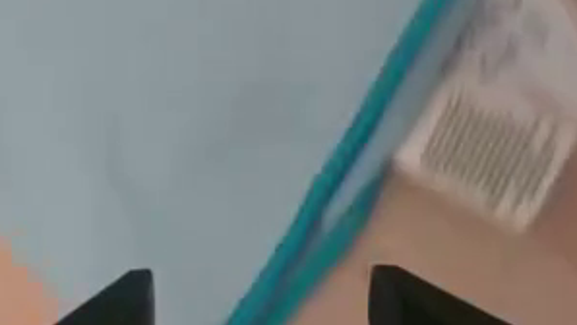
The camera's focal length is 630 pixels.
- quick check: the white tag at (514, 99) or point (291, 144) closer to cam?
- The white tag at (514, 99)
- Point (467, 186) — depth?
- 6.4 in
- Which is at less depth: point (415, 200) or point (169, 167)?
- Point (415, 200)
- Tell me the distance from the viewpoint to point (248, 250).
- 7.5 in
- How far does point (227, 84) lie from the point of view of this shot?
- 7.2 in
